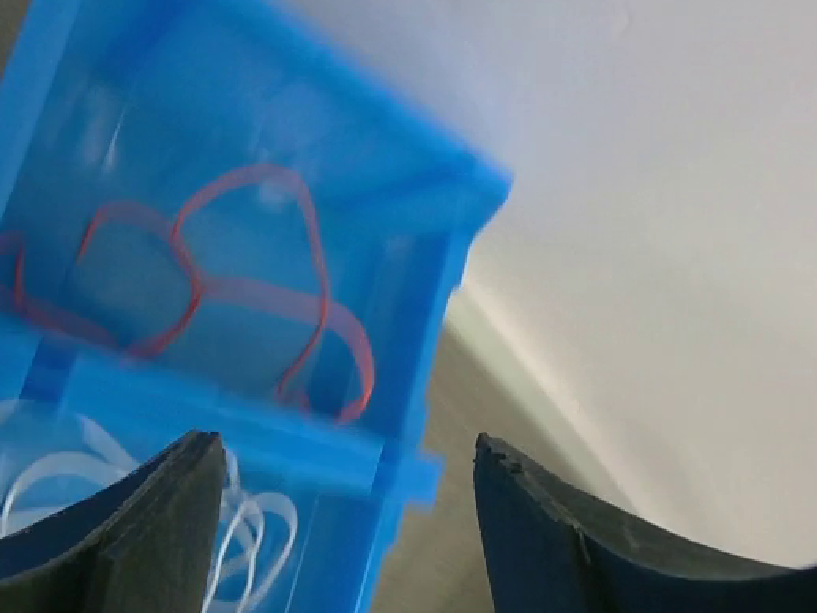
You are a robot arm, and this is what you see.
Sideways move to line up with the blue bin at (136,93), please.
left 9.8 cm
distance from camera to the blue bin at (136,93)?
about 28.1 cm
